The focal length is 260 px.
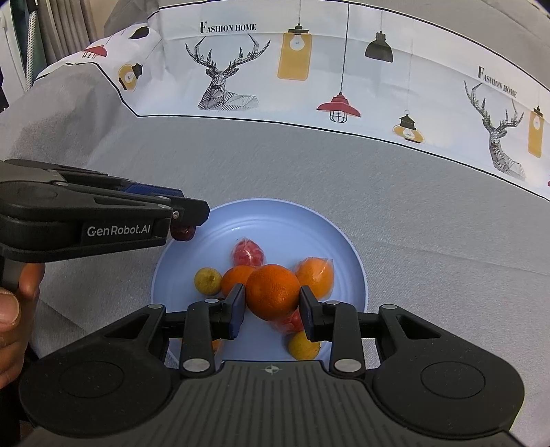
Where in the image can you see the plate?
(289, 219)

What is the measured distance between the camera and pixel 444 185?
0.338 metres

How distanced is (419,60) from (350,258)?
1.476 ft

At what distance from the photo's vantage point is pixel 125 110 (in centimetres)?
43.3

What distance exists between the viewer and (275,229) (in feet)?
0.931

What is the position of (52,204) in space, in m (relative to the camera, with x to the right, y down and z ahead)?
(-0.076, -0.009, 0.064)

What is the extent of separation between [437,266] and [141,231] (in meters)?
0.300

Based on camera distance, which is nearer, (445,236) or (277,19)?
(445,236)

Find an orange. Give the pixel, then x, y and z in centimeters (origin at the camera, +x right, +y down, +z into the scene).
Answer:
(272,287), at (0.0, 3.0, 13.3)

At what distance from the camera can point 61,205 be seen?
6.5 cm

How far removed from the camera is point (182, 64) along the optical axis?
485 mm

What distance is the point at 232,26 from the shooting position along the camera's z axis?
1.393 ft

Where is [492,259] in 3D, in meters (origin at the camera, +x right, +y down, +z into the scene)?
(0.306, 0.040, 0.259)

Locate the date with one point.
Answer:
[181, 232]

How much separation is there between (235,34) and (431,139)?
46.1 cm

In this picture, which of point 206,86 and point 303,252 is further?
point 206,86

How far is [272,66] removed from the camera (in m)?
0.450

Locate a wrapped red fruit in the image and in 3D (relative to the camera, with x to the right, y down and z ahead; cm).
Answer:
(247, 253), at (-2.4, 2.1, 23.6)

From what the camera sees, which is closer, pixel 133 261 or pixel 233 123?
pixel 133 261

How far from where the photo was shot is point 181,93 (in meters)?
0.487

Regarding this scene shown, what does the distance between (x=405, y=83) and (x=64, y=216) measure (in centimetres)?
55.5
